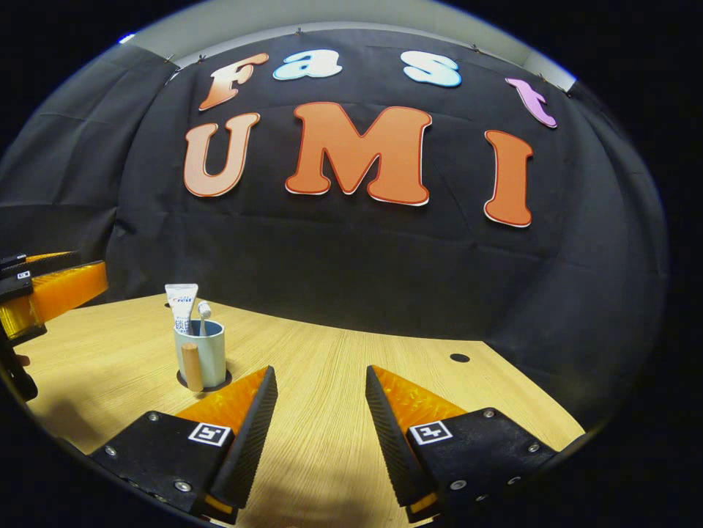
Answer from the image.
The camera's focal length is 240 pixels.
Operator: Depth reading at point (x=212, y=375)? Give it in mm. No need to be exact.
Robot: 266 mm
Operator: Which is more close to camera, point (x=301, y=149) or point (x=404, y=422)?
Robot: Point (x=404, y=422)
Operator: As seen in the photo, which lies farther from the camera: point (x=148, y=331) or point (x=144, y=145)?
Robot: Point (x=144, y=145)
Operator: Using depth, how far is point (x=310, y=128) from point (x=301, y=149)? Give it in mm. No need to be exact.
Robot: 65 mm
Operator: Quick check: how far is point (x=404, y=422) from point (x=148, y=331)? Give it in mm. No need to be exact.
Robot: 614 mm
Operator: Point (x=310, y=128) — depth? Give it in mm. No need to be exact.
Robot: 457 mm
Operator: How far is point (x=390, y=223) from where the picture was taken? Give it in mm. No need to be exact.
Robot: 506 mm
